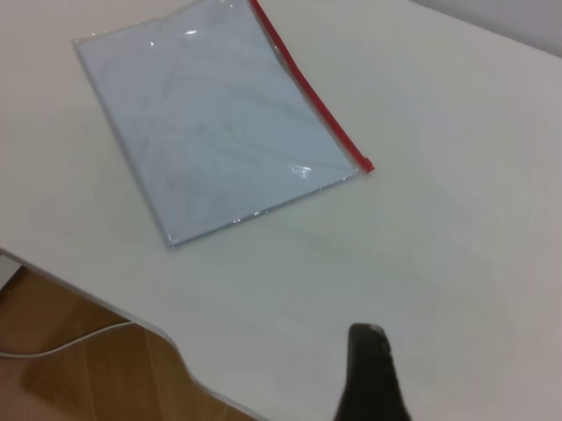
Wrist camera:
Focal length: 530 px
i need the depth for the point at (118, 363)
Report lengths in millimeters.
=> The camera sees the point at (118, 363) at a depth of 1292 mm.
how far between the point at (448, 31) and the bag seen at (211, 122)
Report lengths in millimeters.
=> Measured point to point, the point at (448, 31) and the bag seen at (211, 122) are 360 mm apart.
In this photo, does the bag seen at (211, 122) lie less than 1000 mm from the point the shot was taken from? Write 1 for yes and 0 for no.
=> 1
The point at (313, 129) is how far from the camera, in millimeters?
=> The distance from the camera to the point at (313, 129) comes out to 620 mm.
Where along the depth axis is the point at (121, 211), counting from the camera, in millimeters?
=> The point at (121, 211) appears at a camera distance of 544 mm.
